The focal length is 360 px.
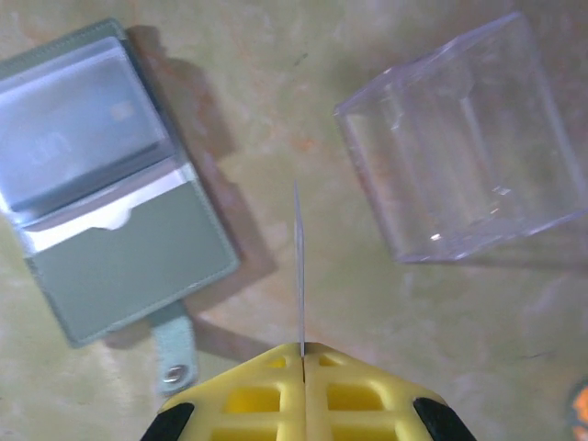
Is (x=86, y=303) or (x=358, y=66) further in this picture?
(x=358, y=66)

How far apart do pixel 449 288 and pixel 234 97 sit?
0.597 feet

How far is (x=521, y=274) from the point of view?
238 millimetres

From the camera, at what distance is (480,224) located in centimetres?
23.4

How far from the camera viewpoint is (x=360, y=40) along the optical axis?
223 mm

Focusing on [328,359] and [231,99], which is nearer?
[328,359]

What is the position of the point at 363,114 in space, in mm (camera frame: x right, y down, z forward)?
(42, -67, 224)

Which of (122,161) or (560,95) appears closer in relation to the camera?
(122,161)

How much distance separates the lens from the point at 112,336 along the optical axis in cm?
20.7

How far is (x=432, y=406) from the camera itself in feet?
0.199

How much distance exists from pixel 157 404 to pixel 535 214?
271 millimetres

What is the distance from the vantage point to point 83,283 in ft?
0.649

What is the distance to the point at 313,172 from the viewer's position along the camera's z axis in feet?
0.724

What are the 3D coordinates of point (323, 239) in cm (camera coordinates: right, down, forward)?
(1.7, 1.1, 22.2)

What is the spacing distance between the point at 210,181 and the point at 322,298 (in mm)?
99

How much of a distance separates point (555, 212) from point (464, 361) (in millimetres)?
118

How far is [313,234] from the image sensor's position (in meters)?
0.221

